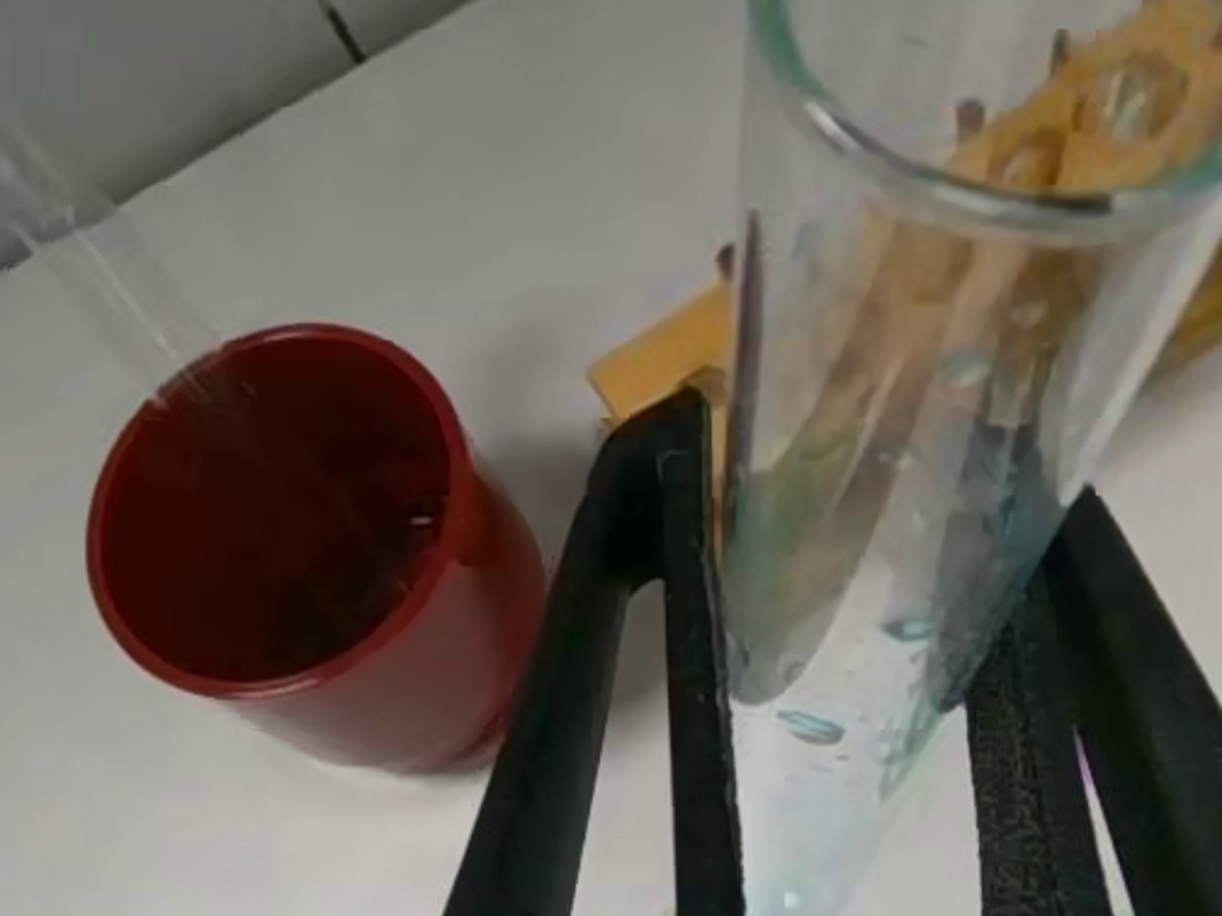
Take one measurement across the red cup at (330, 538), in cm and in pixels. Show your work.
Real size ≈ 7.8 cm
Edges: (244, 712), (419, 362)
Size in the image = sqrt((419 - 244)^2 + (712 - 362)^2) = 391 px
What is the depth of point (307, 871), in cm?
38.0
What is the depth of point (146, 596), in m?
0.33
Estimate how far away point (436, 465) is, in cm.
36.8
